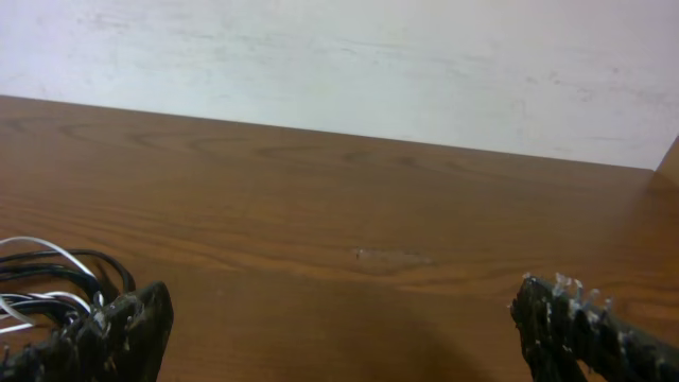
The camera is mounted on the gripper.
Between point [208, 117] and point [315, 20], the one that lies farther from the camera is point [208, 117].
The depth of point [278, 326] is 28 centimeters.
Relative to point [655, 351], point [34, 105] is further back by 53 centimeters.
